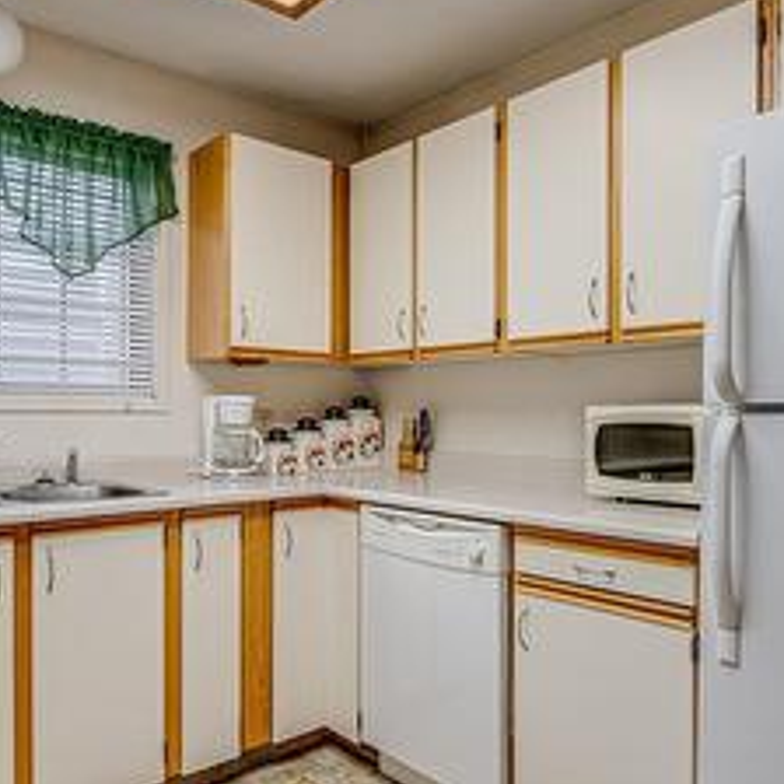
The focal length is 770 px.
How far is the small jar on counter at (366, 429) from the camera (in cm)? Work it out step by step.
Edge pixels: (361, 396), (372, 462)
Actual size ≈ 28.8 cm
Size in pixels = sqrt((372 - 361)^2 + (462 - 396)^2) = 67 px
Distance = focal length * actual size / size in pixels = 770 * 28.8 / 67 = 331.0 cm
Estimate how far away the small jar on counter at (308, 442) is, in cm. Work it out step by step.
Edge pixels: (306, 417), (314, 474)
Actual size ≈ 23.0 cm
Size in pixels = sqrt((314 - 306)^2 + (474 - 417)^2) = 58 px
Distance = focal length * actual size / size in pixels = 770 * 23.0 / 58 = 305.3 cm
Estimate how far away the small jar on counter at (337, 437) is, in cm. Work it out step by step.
Edge pixels: (333, 407), (345, 468)
Actual size ≈ 25.9 cm
Size in pixels = sqrt((345 - 333)^2 + (468 - 407)^2) = 62 px
Distance = focal length * actual size / size in pixels = 770 * 25.9 / 62 = 321.7 cm
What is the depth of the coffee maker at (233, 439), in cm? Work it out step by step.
Edge pixels: (233, 394), (233, 476)
Actual size ≈ 30.7 cm
Size in pixels = 476 - 394 = 82 px
Distance = focal length * actual size / size in pixels = 770 * 30.7 / 82 = 288.3 cm
